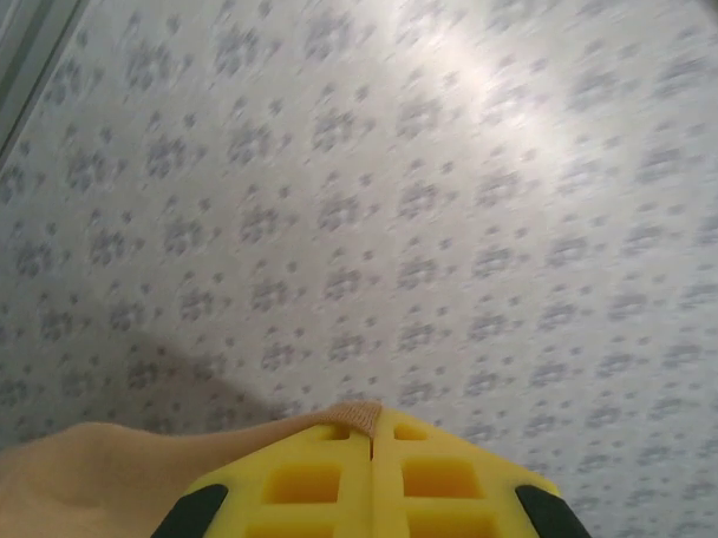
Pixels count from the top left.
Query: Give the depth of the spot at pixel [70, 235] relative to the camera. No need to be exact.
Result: The spot at pixel [70, 235] lies at roughly 506 millimeters from the camera.
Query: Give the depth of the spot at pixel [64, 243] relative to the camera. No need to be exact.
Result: The spot at pixel [64, 243] lies at roughly 510 millimeters from the camera.
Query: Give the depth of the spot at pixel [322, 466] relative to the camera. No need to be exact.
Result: The spot at pixel [322, 466] lies at roughly 72 millimeters from the camera.
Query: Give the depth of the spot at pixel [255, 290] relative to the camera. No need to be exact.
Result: The spot at pixel [255, 290] lies at roughly 539 millimeters from the camera.
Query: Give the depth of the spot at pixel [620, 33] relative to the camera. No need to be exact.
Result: The spot at pixel [620, 33] lies at roughly 434 millimeters from the camera.
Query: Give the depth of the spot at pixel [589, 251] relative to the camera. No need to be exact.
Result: The spot at pixel [589, 251] lies at roughly 528 millimeters from the camera.
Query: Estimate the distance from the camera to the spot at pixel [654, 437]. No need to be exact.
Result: Measured from the camera, the spot at pixel [654, 437] is 647 millimeters away.
